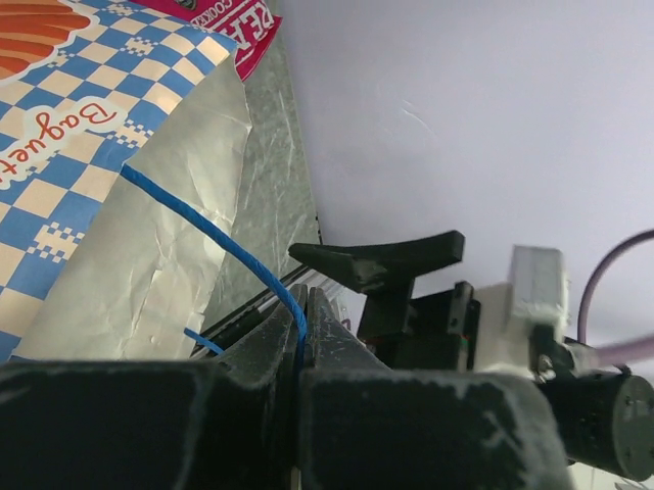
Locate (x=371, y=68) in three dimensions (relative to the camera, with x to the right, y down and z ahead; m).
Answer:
(0.079, -0.311, 0.691)

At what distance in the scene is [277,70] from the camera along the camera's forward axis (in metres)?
0.687

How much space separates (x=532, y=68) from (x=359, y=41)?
0.283 metres

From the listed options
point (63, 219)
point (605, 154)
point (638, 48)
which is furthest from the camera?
point (605, 154)

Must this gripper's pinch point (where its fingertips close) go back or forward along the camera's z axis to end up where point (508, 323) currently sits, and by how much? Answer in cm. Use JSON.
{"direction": "forward", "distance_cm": 4.8}

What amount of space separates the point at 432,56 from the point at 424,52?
0.050 feet

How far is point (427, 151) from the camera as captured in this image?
2.292 feet

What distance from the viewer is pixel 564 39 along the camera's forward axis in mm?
552

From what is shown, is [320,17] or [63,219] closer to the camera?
[63,219]

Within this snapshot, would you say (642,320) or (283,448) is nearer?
(283,448)

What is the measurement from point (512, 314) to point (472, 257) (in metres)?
0.575

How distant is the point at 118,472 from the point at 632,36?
2.313ft

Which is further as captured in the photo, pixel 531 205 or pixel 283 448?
pixel 531 205

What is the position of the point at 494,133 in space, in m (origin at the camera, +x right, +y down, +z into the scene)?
(0.270, -0.184, 0.638)

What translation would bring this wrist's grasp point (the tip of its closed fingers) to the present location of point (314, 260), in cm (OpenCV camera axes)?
(-1.0, -0.9, 14.2)

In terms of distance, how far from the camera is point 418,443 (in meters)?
0.031

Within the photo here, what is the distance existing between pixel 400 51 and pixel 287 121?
0.732 feet

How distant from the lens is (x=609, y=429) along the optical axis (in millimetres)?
208

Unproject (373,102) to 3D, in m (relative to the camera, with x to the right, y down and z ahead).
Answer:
(0.084, -0.259, 0.711)

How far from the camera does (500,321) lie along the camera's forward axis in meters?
0.222

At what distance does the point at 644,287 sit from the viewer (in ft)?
2.065

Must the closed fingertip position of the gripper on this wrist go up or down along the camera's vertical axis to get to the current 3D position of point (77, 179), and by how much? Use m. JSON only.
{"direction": "up", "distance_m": 0.039}

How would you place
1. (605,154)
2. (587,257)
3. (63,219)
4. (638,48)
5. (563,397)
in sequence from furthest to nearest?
(587,257) > (605,154) > (638,48) > (563,397) > (63,219)

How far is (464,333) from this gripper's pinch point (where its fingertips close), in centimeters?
12.6

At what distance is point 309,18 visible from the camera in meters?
0.710

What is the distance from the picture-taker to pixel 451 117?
25.99 inches

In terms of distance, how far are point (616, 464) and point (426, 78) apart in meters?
0.596
